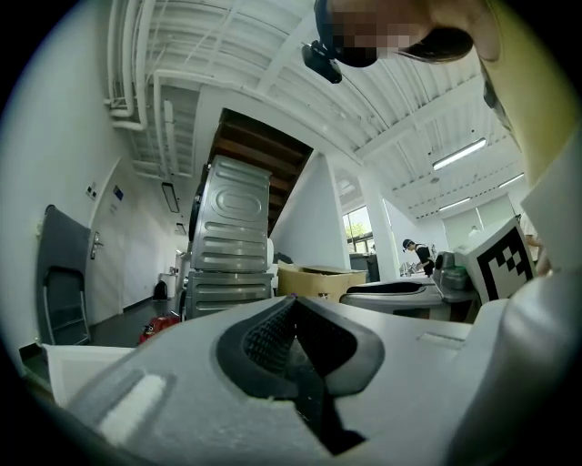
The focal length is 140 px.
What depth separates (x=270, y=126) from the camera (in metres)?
1.558

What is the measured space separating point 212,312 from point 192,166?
2064 millimetres

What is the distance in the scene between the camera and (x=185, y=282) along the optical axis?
0.648m

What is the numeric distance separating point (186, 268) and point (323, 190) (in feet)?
6.000

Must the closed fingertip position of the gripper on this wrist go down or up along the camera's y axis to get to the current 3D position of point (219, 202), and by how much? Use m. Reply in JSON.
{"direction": "up", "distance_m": 0.238}

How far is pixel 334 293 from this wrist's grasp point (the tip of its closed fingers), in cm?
82.2

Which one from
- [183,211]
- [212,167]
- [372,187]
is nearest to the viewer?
[212,167]

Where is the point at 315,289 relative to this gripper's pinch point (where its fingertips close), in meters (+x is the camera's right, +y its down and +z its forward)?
(0.130, 0.312, 0.695)

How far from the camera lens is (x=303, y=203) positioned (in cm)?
198.3

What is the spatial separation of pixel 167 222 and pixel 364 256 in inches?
206.34

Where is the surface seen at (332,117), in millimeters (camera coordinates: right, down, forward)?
(500, -1435, 1411)

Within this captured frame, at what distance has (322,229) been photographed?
5.279 ft

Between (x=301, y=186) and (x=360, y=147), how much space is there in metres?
1.148

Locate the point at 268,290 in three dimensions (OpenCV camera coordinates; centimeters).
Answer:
(-15.9, 39.5, 85.3)

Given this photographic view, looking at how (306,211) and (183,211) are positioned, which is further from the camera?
(183,211)

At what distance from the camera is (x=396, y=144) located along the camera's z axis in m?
1.687

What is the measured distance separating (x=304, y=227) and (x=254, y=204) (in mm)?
1032

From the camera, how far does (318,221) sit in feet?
5.517

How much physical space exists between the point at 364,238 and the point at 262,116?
6729 millimetres

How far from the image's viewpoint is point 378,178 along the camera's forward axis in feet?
8.410

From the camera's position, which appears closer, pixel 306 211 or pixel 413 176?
pixel 306 211

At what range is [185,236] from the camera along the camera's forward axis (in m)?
4.020

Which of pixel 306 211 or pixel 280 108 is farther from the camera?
pixel 306 211

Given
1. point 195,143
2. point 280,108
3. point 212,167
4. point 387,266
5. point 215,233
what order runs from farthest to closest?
point 387,266
point 195,143
point 280,108
point 212,167
point 215,233

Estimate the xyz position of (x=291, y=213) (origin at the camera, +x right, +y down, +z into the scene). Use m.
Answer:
(-0.022, -0.285, 2.199)

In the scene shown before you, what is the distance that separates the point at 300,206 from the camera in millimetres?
2029

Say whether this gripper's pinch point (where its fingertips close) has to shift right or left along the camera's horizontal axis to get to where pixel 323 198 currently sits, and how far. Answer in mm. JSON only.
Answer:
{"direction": "right", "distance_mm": 374}
